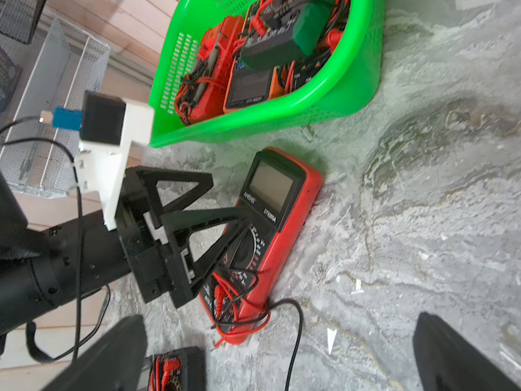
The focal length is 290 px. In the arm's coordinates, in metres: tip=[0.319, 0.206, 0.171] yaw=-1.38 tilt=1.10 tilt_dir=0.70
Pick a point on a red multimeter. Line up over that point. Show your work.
Red multimeter: pixel (283, 184)
Spot straight below the gripper: (447, 322)
Gap right in the picture ~ -0.122 m
Gap up in the picture ~ 0.117 m
Picture right, in the arm's axes = (cos(yaw), sin(yaw)) = (cos(-1.38), sin(-1.38)) = (0.190, -0.982)
Picture up, in the arm's axes = (-sin(yaw), cos(yaw)) = (0.982, 0.190)
Move = gap right * picture right + gap up * picture up = -0.122 * (0.190, -0.982) + 0.117 * (0.982, 0.190) = (0.092, 0.142) m
Goal = tip + move = (0.319, 0.206) + (0.092, 0.142) = (0.411, 0.348) m
Length of the move = sqrt(0.092**2 + 0.142**2) = 0.169 m
Lined up to begin with (within 0.02 m)? 0.169 >= 0.02, so no
